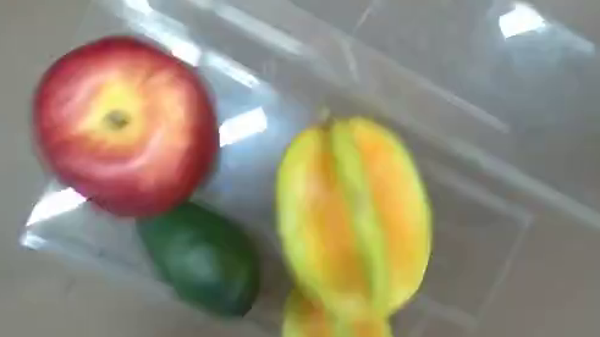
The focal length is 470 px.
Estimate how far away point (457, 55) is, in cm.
37.4
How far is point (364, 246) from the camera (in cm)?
22.0
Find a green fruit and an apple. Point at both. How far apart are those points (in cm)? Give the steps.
Green fruit: pixel (203, 254), depth ≈ 27.8 cm
Apple: pixel (124, 116), depth ≈ 19.1 cm
Gap in the image plane ≈ 6.4 cm
Depth gap = 27.8 − 19.1 = 8.7 cm
Total distance = √(gap in the image plane² + depth gap²) = √(6.4² + 8.7²) = 10.8 cm
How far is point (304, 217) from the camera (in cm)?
22.5
